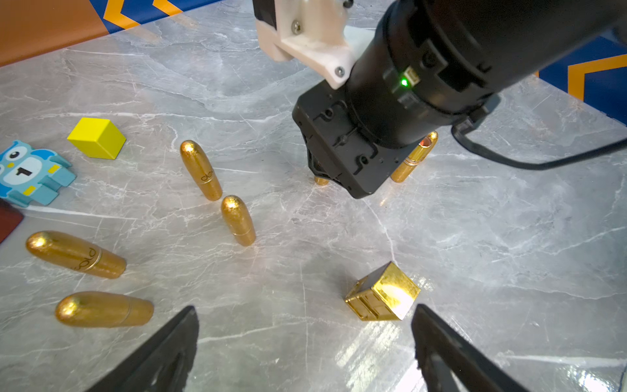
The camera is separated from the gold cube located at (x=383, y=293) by 13.1 cm.
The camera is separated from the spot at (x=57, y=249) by 14.0 cm.
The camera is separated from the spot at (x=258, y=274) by 20.1 cm.
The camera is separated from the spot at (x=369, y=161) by 12.8 cm.
